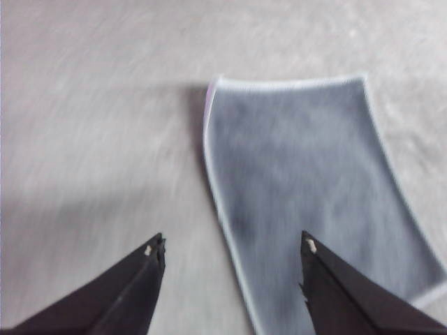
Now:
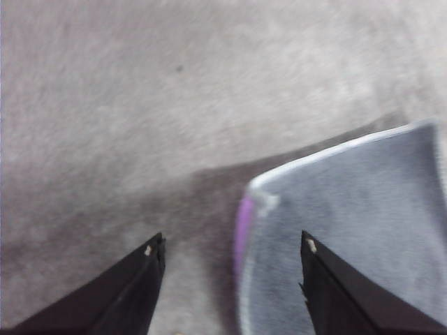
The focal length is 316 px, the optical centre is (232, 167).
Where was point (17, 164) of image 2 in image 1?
[100, 65]
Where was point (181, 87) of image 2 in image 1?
[184, 45]
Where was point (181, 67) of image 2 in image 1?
[184, 36]
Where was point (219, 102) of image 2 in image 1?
[206, 55]
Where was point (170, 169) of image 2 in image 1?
[174, 82]
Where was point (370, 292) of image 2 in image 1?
on the gripper
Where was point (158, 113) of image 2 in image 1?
[170, 55]
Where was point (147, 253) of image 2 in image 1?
on the gripper
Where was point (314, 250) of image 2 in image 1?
on the gripper
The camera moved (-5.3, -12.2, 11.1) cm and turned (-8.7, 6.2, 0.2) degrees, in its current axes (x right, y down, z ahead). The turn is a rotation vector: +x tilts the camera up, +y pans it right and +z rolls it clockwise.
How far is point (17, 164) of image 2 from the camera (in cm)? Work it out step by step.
Match in image 1: (100, 65)
Lens distortion: small
With the camera's turn undone = (100, 65) rotated by (8.7, -6.2, -0.2) degrees = (47, 2)
Parallax in y = 2 - 164 = -162 px
Pixels from centre = 2 - 167 = -165 px
Depth = (focal length · move down - pixels from centre · move ahead) / parallax = (316 · (-12.2) - (-165) · 11.1) / (-162) = (-3855.2 - (-1831.5)) / (-162) = -2023.7 / (-162) = 12.5 cm
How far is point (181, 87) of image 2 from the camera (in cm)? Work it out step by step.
Match in image 1: (184, 45)
Lens distortion: small
With the camera's turn undone = (184, 45) rotated by (8.7, -6.2, -0.2) degrees = (143, -18)
Parallax in y = -18 - 87 = -105 px
Pixels from centre = -18 - 167 = -185 px
Depth = (focal length · move down - pixels from centre · move ahead) / parallax = (316 · (-12.2) - (-185) · 11.1) / (-105) = (-3855.2 - (-2053.5)) / (-105) = -1801.7 / (-105) = 17.2 cm
